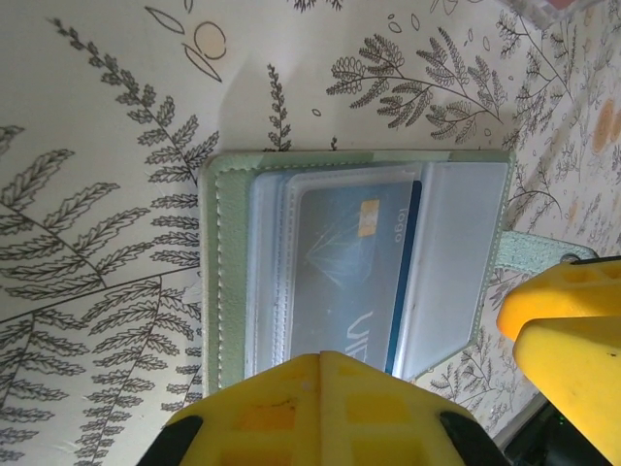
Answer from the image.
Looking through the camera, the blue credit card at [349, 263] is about 11.2 centimeters away.
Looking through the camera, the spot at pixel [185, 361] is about 9.8 centimeters away.
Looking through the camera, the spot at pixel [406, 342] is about 15.2 centimeters away.
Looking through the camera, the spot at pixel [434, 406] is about 6.5 centimeters away.
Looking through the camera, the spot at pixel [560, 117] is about 22.2 centimeters away.
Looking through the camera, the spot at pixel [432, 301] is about 16.0 centimeters away.
